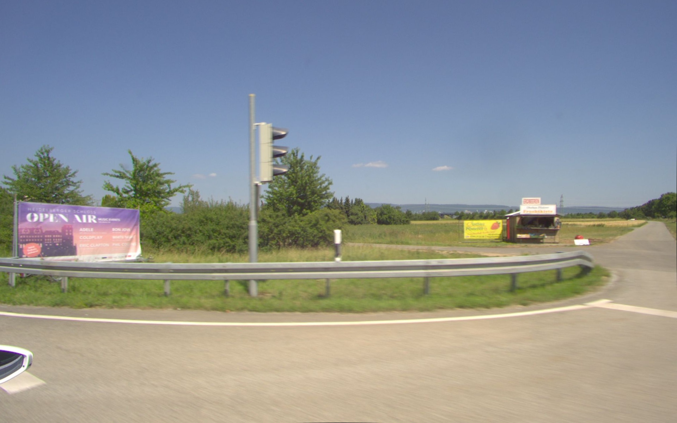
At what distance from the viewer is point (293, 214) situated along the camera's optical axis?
2189cm

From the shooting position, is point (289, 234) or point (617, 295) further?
point (289, 234)

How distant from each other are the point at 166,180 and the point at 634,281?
22.9m

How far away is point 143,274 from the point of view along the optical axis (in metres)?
6.66

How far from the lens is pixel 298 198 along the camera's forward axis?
75.6 feet

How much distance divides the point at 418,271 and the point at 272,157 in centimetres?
357

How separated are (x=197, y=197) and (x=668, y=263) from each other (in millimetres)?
31426

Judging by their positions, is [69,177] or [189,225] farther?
[69,177]

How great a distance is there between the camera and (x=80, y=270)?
7027 millimetres

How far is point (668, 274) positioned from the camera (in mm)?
10045

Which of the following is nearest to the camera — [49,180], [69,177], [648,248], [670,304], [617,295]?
[670,304]

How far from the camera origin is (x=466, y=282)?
8693mm

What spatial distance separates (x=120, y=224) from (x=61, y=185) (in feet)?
57.2

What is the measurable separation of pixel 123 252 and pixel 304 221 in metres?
10.4

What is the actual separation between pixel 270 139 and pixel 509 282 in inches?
257

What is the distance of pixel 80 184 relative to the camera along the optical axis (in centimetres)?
2456

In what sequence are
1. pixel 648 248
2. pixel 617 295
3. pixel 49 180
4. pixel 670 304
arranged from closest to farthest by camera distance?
pixel 670 304 → pixel 617 295 → pixel 648 248 → pixel 49 180

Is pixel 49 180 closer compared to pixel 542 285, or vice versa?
pixel 542 285

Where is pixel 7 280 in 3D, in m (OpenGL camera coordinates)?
(-8.27, -1.51, -8.63)

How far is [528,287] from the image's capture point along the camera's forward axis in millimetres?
7491

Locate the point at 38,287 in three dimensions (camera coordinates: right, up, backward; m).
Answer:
(-6.89, -1.53, -7.93)

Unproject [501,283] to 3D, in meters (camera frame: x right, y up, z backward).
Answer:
(3.97, -1.55, -8.46)

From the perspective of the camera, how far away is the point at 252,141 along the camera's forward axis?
279 inches
